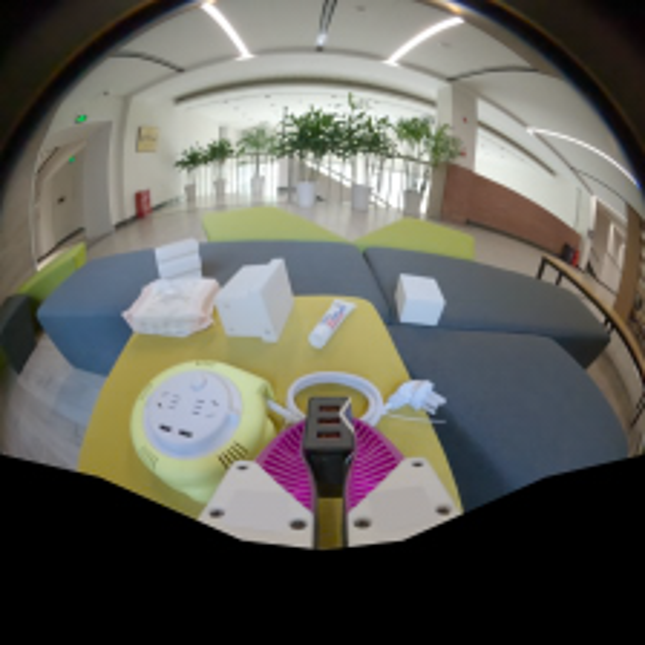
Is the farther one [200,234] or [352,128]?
[352,128]

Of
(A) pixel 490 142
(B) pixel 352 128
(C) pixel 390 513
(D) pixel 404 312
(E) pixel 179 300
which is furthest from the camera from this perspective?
(A) pixel 490 142

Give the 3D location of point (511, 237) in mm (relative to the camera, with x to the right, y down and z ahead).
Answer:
(4462, -1999, 4445)

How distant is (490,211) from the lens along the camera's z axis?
4160mm

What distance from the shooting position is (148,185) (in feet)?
11.967

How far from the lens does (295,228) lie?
1.046 metres

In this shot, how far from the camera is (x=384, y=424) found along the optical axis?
0.244 metres

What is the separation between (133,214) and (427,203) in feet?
19.107

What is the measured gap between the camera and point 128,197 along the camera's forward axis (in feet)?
10.331

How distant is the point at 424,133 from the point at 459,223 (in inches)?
76.32

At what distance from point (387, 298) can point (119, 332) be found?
0.711m

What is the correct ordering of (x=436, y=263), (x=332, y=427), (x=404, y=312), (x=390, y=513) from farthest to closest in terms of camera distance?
1. (x=436, y=263)
2. (x=404, y=312)
3. (x=332, y=427)
4. (x=390, y=513)

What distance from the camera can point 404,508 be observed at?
2.54 inches

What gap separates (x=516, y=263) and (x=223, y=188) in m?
5.823

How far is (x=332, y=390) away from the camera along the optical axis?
0.276 m

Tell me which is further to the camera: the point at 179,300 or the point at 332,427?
the point at 179,300

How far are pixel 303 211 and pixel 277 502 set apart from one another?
12.551ft

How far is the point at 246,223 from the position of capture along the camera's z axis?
3.647ft

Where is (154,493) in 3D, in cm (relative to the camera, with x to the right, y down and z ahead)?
(-15.9, 16.2, 14.8)

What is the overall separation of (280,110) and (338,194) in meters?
2.940

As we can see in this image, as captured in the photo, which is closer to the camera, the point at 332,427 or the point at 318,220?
the point at 332,427

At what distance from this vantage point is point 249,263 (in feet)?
2.212

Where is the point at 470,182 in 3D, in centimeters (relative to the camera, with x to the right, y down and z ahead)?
(288.8, -271.6, 370.9)
